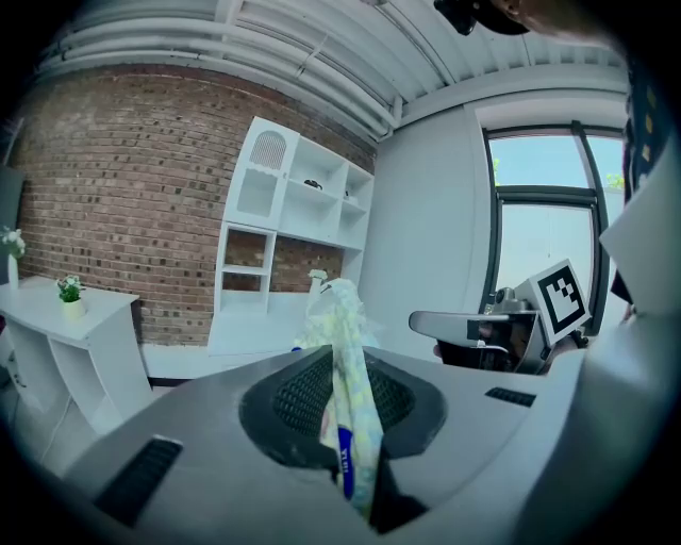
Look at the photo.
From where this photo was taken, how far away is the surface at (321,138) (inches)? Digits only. 50.1
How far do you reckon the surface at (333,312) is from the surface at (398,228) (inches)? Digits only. 56.7
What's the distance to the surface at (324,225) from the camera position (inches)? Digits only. 48.8
